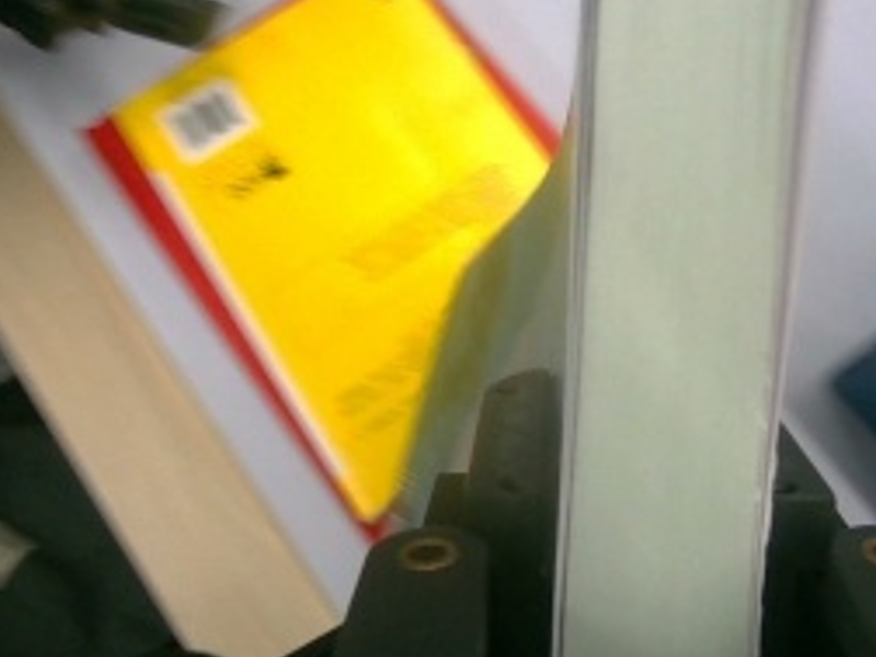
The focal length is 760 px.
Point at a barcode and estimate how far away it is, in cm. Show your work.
Position in the image: (206, 123)
Edges: (175, 138), (241, 100)
Size in pixels = √((241 − 175)² + (138 − 100)²) = 76 px
True size ≈ 3.4 cm
Distance from the camera = focal length × true size ÷ size in pixels = 760 × 3.4 ÷ 76 = 34.0 cm
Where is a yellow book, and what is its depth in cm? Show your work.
Position in the image: (328, 161)
Edges: (224, 330), (526, 114)
Size in pixels = √((526 − 224)² + (330 − 114)²) = 371 px
True size ≈ 16.2 cm
Distance from the camera = focal length × true size ÷ size in pixels = 760 × 16.2 ÷ 371 = 33.2 cm
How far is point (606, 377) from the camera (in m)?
0.07
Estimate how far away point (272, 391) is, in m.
0.32
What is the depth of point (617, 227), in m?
0.07
